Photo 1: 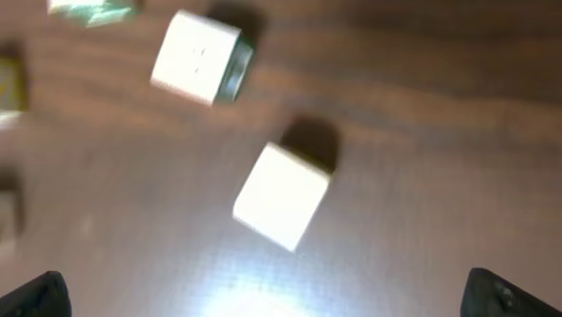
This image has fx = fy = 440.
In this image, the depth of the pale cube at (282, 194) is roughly 17.6 cm.
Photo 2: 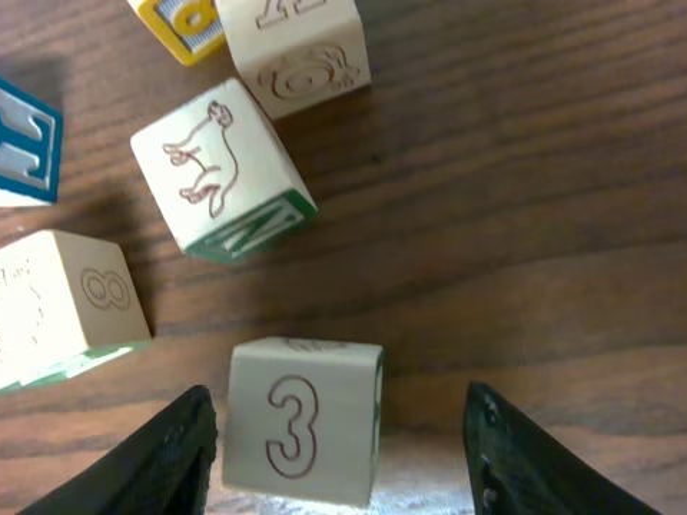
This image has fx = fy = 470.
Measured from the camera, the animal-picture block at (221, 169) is 10.0 cm away.
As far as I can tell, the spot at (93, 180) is 13.8 cm from the camera.
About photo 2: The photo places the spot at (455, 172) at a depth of 12.5 cm.
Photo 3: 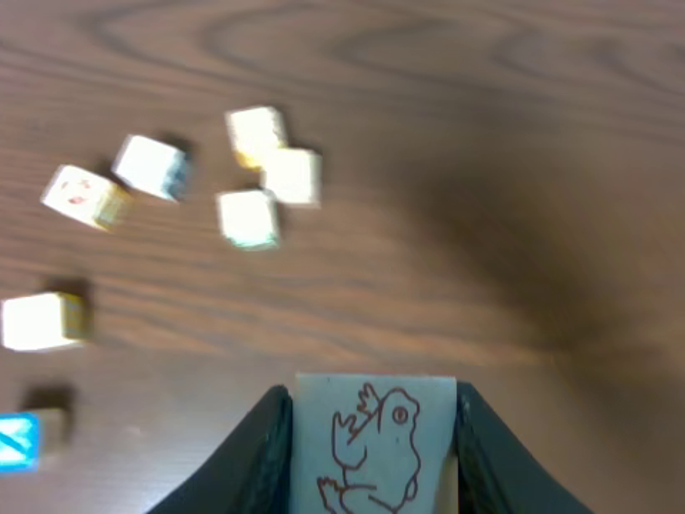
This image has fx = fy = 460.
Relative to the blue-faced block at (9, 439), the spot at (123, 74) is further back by 9.0 cm.
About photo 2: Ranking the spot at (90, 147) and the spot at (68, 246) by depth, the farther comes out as the spot at (90, 147).
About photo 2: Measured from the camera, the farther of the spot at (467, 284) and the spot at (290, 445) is the spot at (467, 284).
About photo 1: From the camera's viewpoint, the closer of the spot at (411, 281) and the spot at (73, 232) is the spot at (411, 281).
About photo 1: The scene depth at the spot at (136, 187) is 22.1 cm.
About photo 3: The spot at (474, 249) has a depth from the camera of 34.3 cm.
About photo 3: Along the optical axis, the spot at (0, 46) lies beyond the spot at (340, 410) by 28.4 cm.
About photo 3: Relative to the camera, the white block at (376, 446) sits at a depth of 8.1 cm.
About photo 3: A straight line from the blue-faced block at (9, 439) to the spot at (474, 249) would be 31.9 cm long.
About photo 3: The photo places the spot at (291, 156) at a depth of 32.1 cm.
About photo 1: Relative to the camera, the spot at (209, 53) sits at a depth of 17.9 cm.
